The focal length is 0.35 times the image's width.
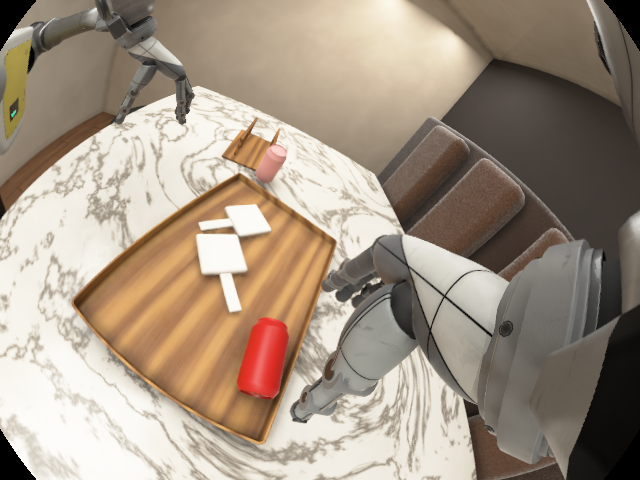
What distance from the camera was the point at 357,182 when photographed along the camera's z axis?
114.5 cm

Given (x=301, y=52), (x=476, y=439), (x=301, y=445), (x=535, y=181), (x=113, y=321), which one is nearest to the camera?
(x=113, y=321)

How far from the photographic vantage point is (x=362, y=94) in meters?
1.621

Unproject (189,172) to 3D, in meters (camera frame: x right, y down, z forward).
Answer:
(-0.344, -0.178, 0.503)

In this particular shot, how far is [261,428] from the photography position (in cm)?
23.8

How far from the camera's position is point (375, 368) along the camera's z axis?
81 mm

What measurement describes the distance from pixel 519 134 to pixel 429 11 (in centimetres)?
127.7

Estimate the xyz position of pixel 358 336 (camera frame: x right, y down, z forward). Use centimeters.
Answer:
(1.6, 3.9, 8.4)

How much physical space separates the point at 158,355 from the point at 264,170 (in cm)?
53.0

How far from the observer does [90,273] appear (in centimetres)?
22.3

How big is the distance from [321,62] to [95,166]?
1.749m

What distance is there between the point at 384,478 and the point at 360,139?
2.211 meters

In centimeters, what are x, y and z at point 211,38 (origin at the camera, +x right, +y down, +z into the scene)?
(-87.6, -162.7, 112.9)

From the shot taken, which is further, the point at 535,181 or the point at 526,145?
the point at 526,145

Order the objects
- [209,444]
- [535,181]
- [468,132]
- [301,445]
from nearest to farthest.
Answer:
[209,444]
[301,445]
[535,181]
[468,132]

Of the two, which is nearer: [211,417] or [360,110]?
[211,417]

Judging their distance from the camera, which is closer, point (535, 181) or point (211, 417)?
point (211, 417)

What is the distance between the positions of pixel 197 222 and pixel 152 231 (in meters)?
0.109

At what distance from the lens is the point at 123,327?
21.8cm

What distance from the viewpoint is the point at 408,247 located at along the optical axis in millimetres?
99

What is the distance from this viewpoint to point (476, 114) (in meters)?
1.375

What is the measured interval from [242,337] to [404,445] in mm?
423

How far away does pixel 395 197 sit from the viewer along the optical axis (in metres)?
1.232
